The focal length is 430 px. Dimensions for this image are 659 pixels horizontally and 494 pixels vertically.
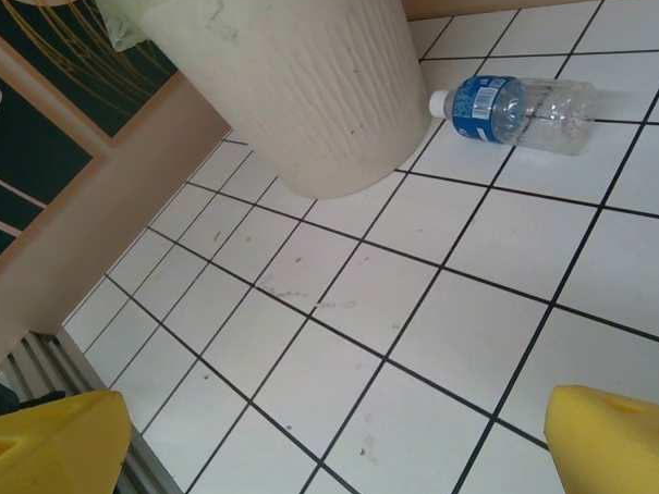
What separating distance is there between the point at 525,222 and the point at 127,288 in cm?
53.8

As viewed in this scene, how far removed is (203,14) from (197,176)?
0.403m

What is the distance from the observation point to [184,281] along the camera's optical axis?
0.573 m

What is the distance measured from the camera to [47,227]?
0.673 metres

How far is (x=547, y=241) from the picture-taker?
0.366m

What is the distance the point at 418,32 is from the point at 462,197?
36.0 cm

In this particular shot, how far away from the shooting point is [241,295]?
505 mm

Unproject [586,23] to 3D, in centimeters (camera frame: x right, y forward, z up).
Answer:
(29.8, 49.9, 25.9)

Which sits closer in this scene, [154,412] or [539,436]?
[539,436]

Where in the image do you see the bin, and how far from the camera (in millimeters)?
(306,85), 397 millimeters

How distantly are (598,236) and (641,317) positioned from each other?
74mm

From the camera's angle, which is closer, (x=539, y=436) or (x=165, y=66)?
(x=539, y=436)

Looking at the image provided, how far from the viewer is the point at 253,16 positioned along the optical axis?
0.354 meters

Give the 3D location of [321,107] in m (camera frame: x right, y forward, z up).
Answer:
(-0.007, 0.413, 0.134)

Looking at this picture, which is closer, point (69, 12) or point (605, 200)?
point (605, 200)

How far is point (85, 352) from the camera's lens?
1.925ft

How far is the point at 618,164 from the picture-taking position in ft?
1.233

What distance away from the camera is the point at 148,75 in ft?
2.394
